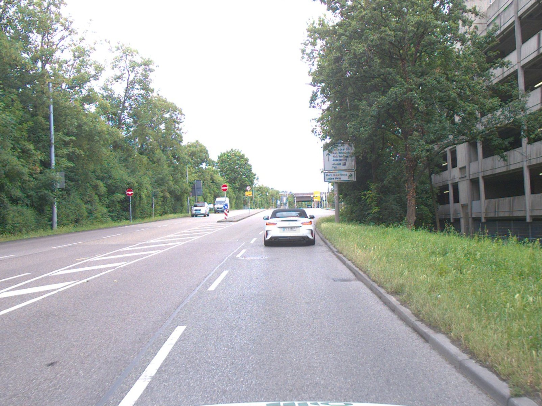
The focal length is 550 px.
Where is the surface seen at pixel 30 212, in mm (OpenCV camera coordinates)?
(-12798, 472, 29344)

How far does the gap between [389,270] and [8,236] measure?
73.1 feet

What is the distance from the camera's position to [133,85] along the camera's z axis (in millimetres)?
55798

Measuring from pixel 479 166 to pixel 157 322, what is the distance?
124 ft

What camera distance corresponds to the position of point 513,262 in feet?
30.7

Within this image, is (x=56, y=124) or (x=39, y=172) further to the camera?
(x=56, y=124)

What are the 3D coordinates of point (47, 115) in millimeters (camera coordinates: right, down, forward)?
(-12748, -4763, 31451)

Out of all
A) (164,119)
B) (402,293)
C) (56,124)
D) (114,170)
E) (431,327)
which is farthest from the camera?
(164,119)

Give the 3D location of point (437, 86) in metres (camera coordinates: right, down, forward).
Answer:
(6.87, -4.60, 22.41)

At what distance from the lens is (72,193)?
121 feet

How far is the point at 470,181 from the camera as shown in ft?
139

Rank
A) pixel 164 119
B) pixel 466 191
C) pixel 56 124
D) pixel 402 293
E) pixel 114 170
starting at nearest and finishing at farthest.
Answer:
1. pixel 402 293
2. pixel 56 124
3. pixel 466 191
4. pixel 114 170
5. pixel 164 119

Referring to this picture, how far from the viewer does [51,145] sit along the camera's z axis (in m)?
32.9

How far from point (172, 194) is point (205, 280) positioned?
58417mm

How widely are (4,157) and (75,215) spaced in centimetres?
1123

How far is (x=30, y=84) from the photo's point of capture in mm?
30410

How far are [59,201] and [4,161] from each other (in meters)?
10.6

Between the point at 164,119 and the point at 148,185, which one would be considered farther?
the point at 164,119

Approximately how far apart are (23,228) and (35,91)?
25.5 ft

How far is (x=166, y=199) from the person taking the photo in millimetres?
63664

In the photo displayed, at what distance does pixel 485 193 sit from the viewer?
42.5 meters

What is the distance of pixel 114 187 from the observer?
151 ft

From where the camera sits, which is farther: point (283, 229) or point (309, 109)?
point (309, 109)
